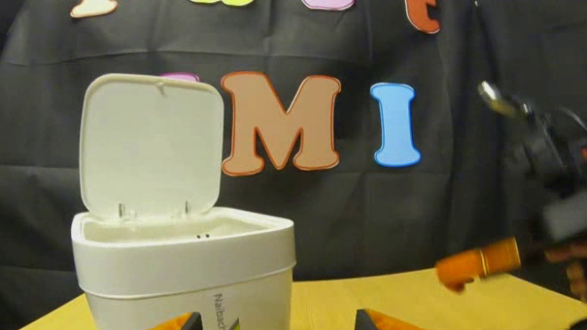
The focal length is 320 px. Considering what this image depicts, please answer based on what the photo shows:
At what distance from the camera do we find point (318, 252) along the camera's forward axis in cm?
84.3

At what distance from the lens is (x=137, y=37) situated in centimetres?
73.9

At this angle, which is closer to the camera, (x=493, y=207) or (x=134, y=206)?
(x=134, y=206)

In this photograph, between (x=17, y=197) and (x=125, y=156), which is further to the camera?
(x=17, y=197)

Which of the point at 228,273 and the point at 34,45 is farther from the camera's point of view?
the point at 34,45

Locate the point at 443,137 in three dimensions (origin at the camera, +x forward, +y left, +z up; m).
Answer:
(0.891, -0.477, 0.100)

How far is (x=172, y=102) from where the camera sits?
35.2cm

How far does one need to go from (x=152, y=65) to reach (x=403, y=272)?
3.408 ft

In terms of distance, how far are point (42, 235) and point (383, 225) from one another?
3.375 ft

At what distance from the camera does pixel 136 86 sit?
0.32 m

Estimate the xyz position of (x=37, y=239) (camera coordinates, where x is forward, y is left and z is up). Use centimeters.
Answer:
(65.2, 75.6, -25.1)

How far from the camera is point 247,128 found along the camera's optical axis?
0.80m

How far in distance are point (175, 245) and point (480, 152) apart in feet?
3.27

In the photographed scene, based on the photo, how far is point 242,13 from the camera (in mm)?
813

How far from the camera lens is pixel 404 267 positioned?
88.7 cm

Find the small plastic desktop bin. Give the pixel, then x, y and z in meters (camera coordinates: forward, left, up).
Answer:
[186, 264], at (0.200, 0.076, -0.081)

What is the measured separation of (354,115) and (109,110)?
2.249ft

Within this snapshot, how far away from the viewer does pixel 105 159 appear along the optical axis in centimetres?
30.5
